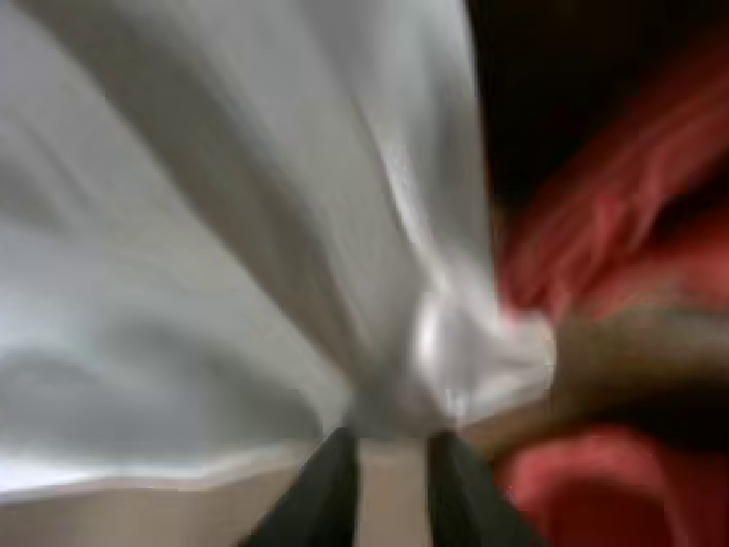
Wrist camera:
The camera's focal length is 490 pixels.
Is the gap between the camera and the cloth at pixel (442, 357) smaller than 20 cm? Yes
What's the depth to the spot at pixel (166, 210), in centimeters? 9.9 cm from the camera.
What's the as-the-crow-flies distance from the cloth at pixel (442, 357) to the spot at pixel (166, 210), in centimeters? About 6.4 cm.
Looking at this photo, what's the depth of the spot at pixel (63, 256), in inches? Roughly 4.2 in.
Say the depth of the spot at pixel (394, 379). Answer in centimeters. Roughly 11.2 cm.
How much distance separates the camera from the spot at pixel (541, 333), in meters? 0.102 m, roughly.
